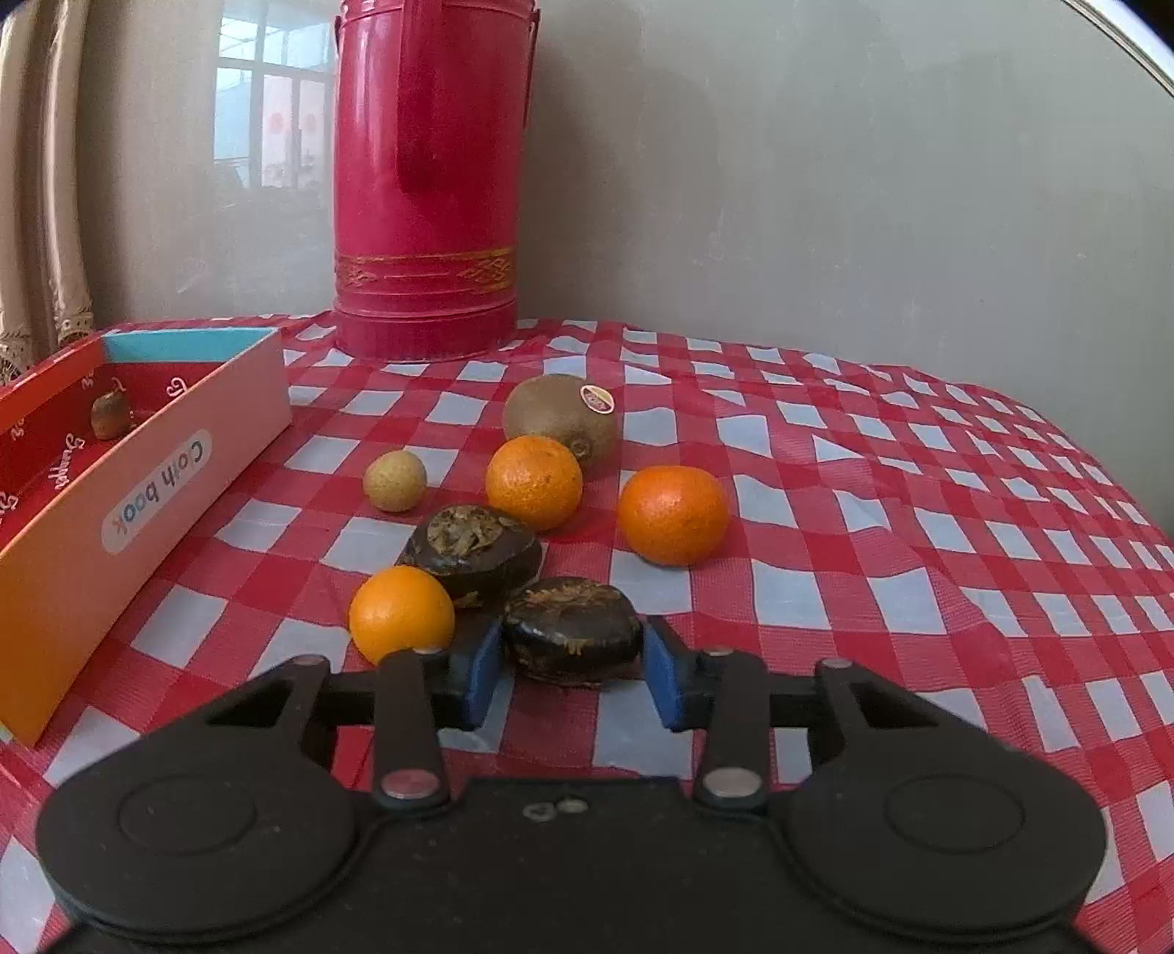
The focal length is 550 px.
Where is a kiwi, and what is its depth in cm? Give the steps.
Position in the image: (548, 405)
Opposite edges: (510, 394), (619, 441)
Apparent size = sqrt((619 - 510)^2 + (441 - 394)^2) = 119 px
True size ≈ 5.5 cm
Depth = focal length * true size / apparent size = 550 * 5.5 / 119 = 25.4 cm
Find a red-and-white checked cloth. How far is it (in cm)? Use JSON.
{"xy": [923, 531], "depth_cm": 23.7}
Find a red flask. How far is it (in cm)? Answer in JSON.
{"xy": [434, 78], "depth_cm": 24.8}
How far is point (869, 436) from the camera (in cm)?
32.6
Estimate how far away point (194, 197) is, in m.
0.43
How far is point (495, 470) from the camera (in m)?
0.21
